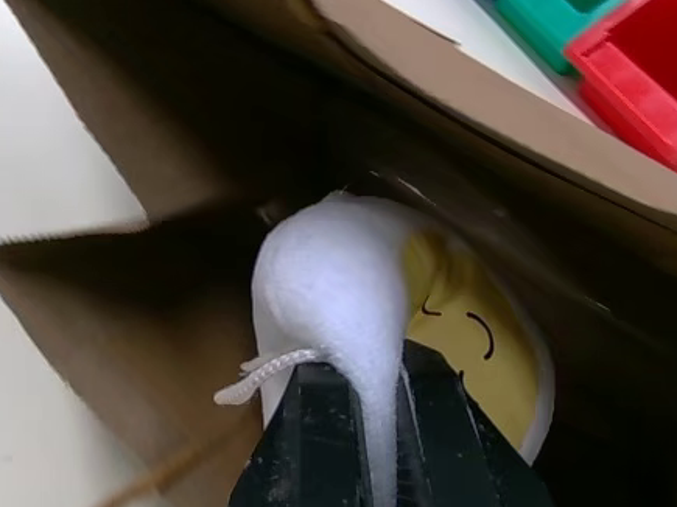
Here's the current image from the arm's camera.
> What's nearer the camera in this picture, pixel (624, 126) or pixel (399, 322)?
Pixel (399, 322).
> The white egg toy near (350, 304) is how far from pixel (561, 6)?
0.438 meters.
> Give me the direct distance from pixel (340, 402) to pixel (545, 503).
0.024 meters.
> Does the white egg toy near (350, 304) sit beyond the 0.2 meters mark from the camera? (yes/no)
No.
